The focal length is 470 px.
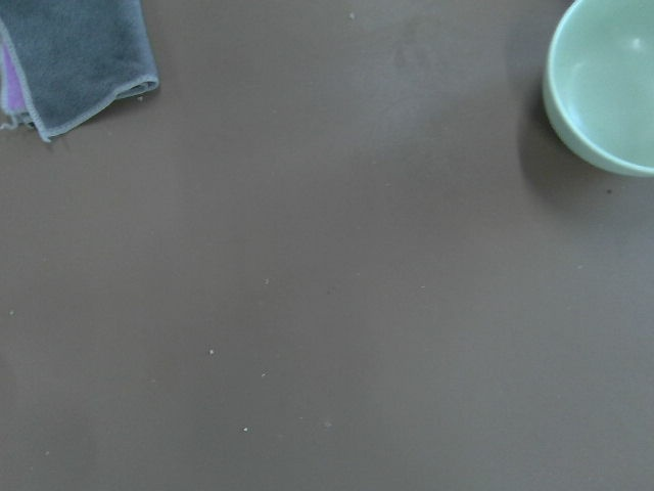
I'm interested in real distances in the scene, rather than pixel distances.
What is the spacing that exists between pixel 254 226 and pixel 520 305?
201mm

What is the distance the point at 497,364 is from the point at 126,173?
315 millimetres

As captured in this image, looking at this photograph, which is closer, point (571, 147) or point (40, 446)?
point (571, 147)

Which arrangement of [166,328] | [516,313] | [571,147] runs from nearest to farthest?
[571,147], [516,313], [166,328]

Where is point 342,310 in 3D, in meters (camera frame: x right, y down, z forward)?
(0.011, 0.049, 0.345)

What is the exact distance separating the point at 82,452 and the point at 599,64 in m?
0.472

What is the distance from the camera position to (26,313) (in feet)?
1.208

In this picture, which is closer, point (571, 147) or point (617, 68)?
point (571, 147)

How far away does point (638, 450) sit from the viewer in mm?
315

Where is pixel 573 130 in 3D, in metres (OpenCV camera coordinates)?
(0.150, -0.069, 0.288)

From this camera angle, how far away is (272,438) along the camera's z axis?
33.8 centimetres

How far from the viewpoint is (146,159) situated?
37.4 centimetres

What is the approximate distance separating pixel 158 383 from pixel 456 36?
0.345m

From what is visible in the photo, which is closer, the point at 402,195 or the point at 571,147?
the point at 571,147

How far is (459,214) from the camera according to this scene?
1.135 ft

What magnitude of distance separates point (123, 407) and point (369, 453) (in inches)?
7.26

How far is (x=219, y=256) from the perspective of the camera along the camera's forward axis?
1.177 ft

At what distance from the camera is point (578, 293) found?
1.086 feet

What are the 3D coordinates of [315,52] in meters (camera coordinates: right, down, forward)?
(-0.010, -0.150, 0.372)

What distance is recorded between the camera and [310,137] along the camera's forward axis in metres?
0.364

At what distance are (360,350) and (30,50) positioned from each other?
35.8 cm

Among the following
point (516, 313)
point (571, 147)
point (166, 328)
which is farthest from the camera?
point (166, 328)

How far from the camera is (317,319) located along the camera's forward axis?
1.135ft
